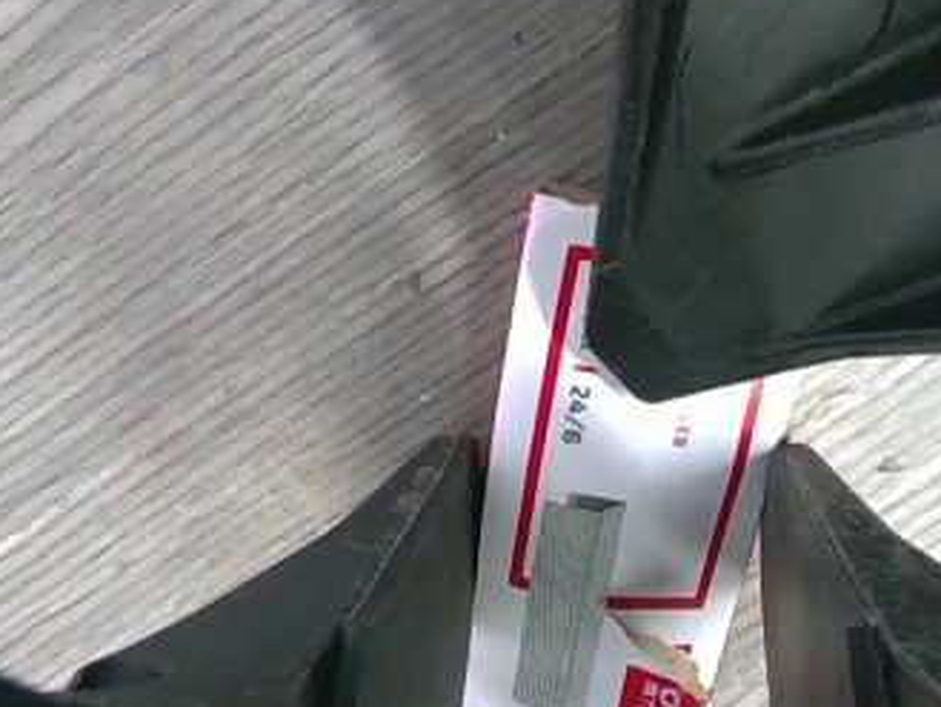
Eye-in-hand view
At what distance from the camera does the red-and-white cardboard box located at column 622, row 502 appear (m)? 0.143
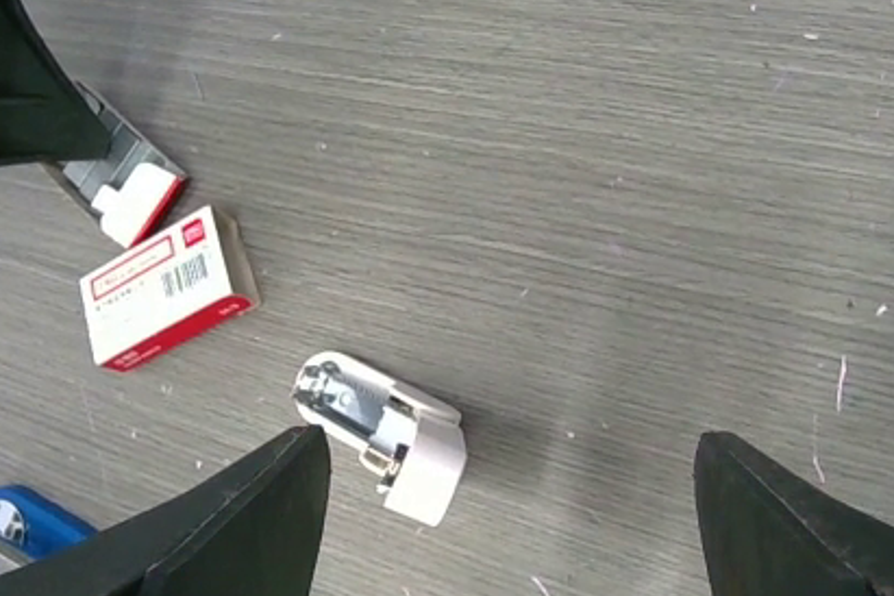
At what distance from the camera does the red-and-white cardboard box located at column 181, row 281 appear (m)? 0.320
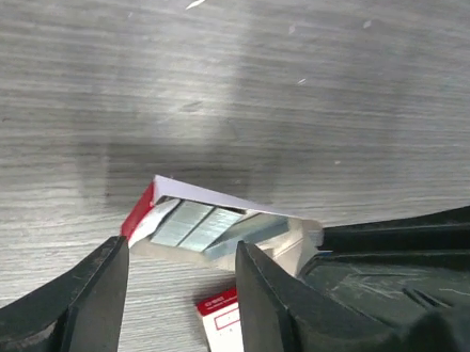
At what distance from the camera does the red-and-white box located at column 218, row 312 appear (m)? 0.218
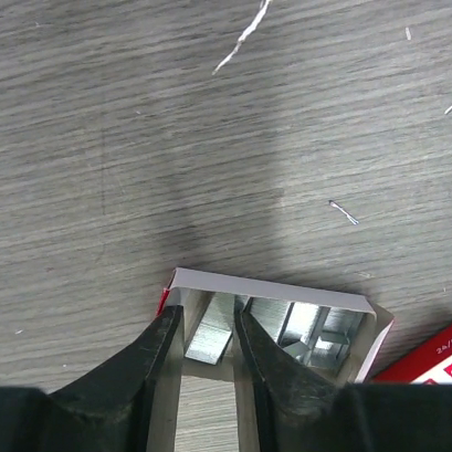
At what distance from the camera does the red-and-white cardboard box located at column 451, row 358 appear (m)? 0.148
